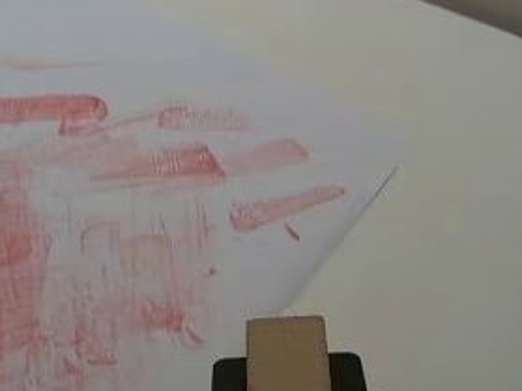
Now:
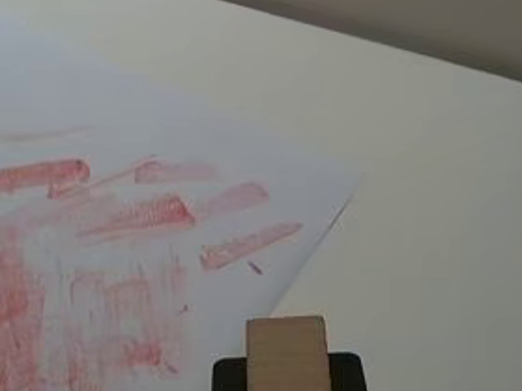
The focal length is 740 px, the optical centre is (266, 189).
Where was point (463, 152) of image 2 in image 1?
[520, 128]
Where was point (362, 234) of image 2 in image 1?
[409, 206]
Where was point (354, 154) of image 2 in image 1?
[402, 118]
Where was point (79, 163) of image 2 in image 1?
[95, 100]
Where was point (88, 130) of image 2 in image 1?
[108, 64]
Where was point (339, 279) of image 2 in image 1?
[384, 253]
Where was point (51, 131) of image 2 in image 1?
[65, 62]
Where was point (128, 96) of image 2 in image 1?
[153, 32]
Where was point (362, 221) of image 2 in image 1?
[409, 192]
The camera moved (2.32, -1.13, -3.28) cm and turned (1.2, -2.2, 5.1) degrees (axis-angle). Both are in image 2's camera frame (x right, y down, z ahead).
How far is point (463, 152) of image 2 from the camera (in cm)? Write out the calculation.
Same point in image 1: (520, 128)
Lens distortion: small
Without the rotation = (520, 128) rotated by (-1.2, 2.2, -5.1) degrees = (546, 119)
Parallax in x = 546 - 463 = 83 px
Pixels from centre = 546 - 266 = 280 px
Depth = (focal length * move right - pixels from centre * move ahead) / parallax = (740 * 2.32 - 280 * (-3.28)) / 83 = (1716.8 - (-918.4)) / 83 = 2635.2 / 83 = 31.7 cm
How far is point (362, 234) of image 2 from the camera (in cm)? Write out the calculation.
Same point in image 1: (409, 206)
Lens distortion: small
Without the rotation = (409, 206) rotated by (-1.2, 2.2, -5.1) degrees = (440, 208)
Parallax in x = 440 - 362 = 78 px
Pixels from centre = 440 - 266 = 174 px
Depth = (focal length * move right - pixels from centre * move ahead) / parallax = (740 * 2.32 - 174 * (-3.28)) / 78 = (1716.8 - (-570.72)) / 78 = 2287.52 / 78 = 29.3 cm
